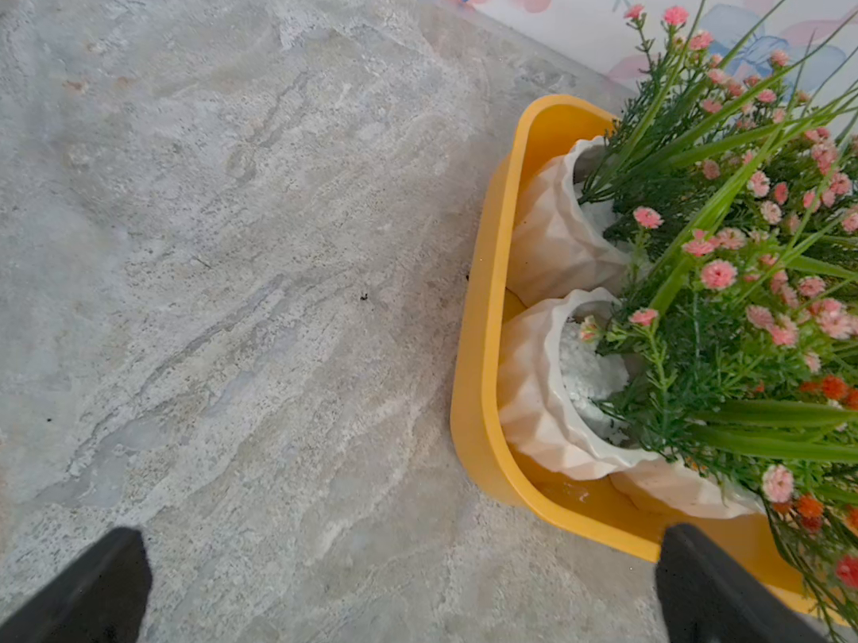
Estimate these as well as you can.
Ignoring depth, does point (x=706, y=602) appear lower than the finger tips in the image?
yes
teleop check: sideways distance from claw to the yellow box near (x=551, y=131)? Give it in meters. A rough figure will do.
right by 0.10
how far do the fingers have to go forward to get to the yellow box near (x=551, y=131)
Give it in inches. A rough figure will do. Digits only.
11
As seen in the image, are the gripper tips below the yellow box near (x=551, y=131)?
yes
